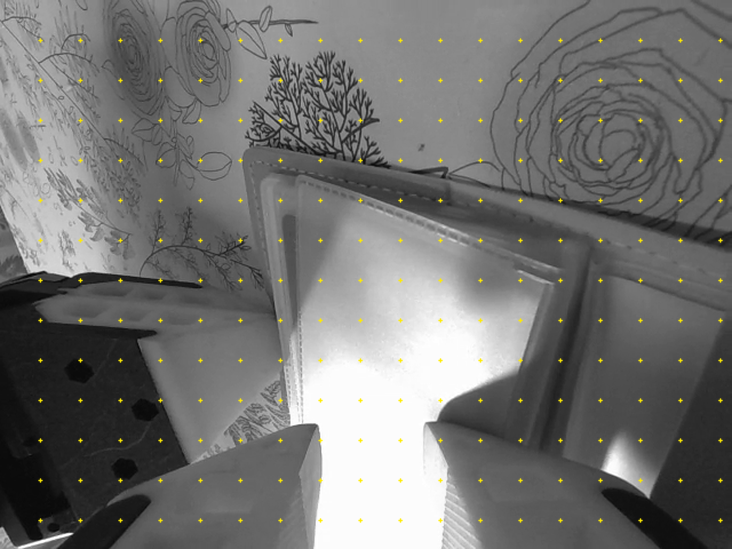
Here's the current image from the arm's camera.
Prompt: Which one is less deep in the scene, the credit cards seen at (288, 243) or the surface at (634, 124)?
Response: the surface at (634, 124)

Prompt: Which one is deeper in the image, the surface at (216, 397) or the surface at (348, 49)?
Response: The surface at (216, 397) is deeper.

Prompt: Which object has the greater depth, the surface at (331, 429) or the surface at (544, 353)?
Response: The surface at (331, 429), it's more distant.

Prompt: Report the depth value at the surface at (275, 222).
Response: It's about 10.3 cm away.

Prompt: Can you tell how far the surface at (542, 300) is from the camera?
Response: It's 7.0 cm away.

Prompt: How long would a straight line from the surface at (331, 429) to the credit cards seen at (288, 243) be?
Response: That's roughly 5.3 cm.

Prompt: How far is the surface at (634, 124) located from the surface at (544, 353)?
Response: roughly 3.7 cm

